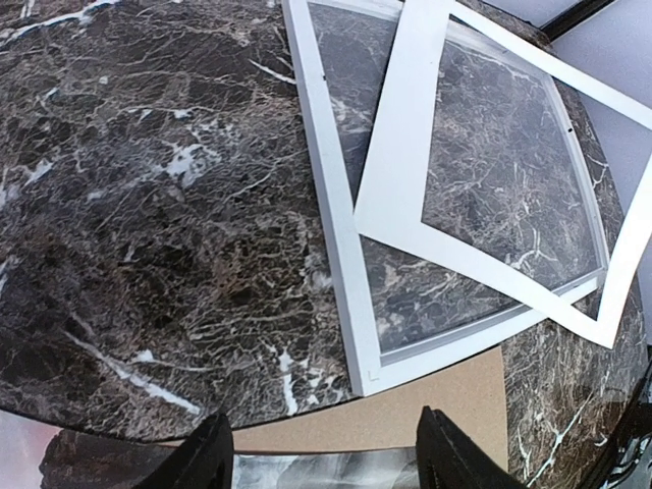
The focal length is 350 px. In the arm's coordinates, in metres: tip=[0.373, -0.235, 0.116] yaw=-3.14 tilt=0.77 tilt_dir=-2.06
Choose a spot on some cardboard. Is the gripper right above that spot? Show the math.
Cardboard: pixel (467, 391)
Going straight down, the gripper lands at: (248, 383)
Offset right in the picture ≈ 0.168 m
Offset up in the picture ≈ -0.023 m
Picture right, in the arm's axes = (cos(yaw), sin(yaw)) = (cos(-3.14), sin(-3.14)) = (-1.000, -0.002)
Picture up, in the arm's axes = (-sin(yaw), cos(yaw)) = (0.002, -1.000)
Move = offset right * picture right + offset up * picture up = 0.168 * (-1.000, -0.002) + (-0.023) * (0.002, -1.000) = (-0.168, 0.023) m
Goal = tip + move = (0.373, -0.235) + (-0.168, 0.023) = (0.205, -0.212) m
Distance to move = sqrt((-0.168)^2 + 0.023^2) = 0.170 m
Lined up (within 0.02 m)? 0.170 >= 0.02, so no
